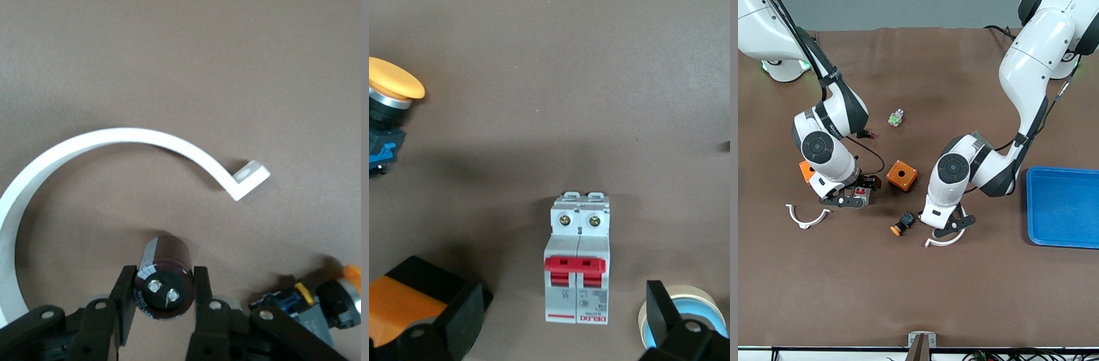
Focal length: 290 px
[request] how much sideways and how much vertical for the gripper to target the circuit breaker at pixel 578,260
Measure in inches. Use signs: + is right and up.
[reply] [+0.3, +0.8]
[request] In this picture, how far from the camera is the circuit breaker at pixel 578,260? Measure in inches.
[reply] 6.0
